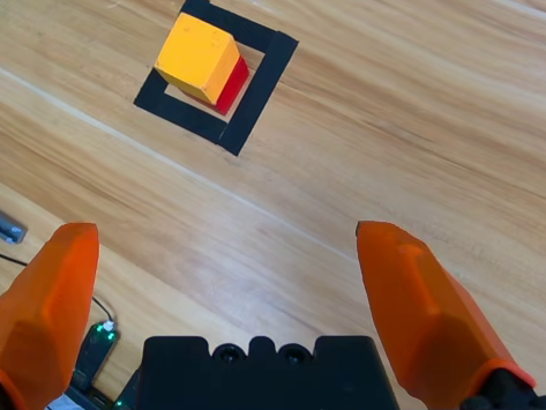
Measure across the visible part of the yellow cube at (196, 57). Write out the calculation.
True size ≈ 4.9 cm
Edge pixels: (165, 42), (230, 74)
Size in pixels = √((230 - 165)² + (74 - 42)²) = 72 px
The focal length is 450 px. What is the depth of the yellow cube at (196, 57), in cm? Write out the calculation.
Depth = focal length × true size / size in pixels = 450 × 4.9 / 72 = 30.6 cm
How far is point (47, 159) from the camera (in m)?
0.402
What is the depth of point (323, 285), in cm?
34.7
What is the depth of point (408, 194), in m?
0.335
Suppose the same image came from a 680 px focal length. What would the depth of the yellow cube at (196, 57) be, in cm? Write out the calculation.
Depth = focal length × true size / size in pixels = 680 × 4.9 / 72 = 46.3 cm
